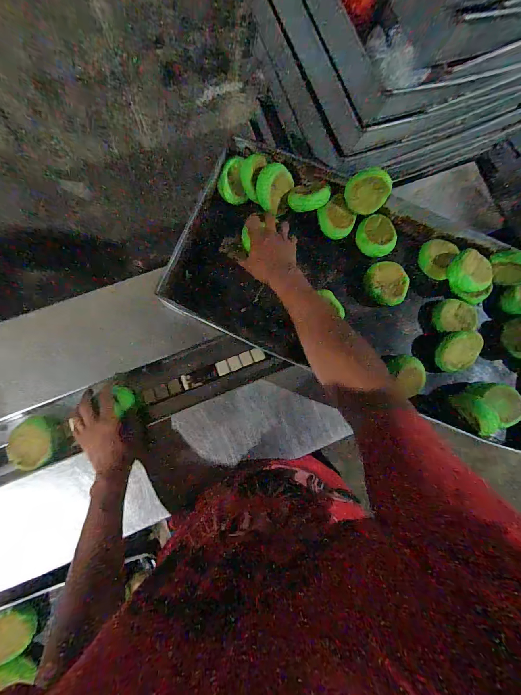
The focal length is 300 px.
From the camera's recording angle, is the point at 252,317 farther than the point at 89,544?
Yes

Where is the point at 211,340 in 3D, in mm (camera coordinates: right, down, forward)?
(-98, -15, 603)

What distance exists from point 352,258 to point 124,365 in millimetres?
498

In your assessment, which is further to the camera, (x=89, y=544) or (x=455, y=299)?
(x=455, y=299)

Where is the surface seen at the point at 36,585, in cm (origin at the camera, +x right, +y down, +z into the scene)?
(-44.1, 46.8, 58.7)

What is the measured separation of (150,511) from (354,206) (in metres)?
0.690

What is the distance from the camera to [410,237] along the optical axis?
621mm

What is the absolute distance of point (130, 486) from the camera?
536mm

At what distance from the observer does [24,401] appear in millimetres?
545

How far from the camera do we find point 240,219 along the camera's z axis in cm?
59.1

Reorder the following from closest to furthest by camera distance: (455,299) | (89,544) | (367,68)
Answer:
1. (89,544)
2. (367,68)
3. (455,299)

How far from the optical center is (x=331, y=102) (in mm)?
541

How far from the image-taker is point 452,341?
572mm

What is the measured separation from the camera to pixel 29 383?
1.788 ft

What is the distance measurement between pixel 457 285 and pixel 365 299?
19.8 cm

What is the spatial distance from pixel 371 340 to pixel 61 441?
603 millimetres

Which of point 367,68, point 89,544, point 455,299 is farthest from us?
point 455,299

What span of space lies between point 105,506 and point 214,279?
0.424m

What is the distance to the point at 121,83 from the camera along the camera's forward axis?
0.574 meters

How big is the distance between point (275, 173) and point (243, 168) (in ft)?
0.201

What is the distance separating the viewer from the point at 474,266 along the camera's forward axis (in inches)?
23.38

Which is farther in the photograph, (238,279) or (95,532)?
(238,279)

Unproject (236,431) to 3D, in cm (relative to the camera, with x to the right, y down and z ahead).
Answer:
(-4.5, 15.7, 56.2)
